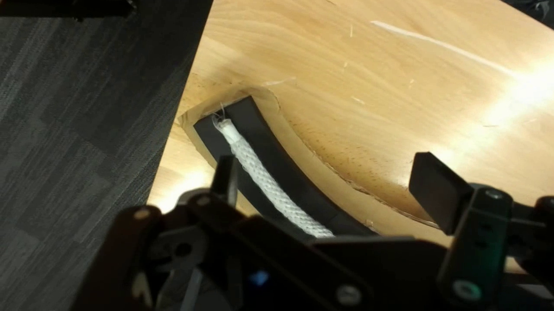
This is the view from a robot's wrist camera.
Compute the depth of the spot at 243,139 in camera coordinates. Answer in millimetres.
About 356 millimetres.
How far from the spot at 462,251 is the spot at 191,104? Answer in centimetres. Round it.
About 40 centimetres.
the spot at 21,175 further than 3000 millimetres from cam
No.
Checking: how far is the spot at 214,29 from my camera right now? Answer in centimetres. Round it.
About 40 centimetres.
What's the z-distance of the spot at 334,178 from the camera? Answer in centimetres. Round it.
About 40 centimetres.
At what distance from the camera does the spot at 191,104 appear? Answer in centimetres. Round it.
About 43 centimetres.
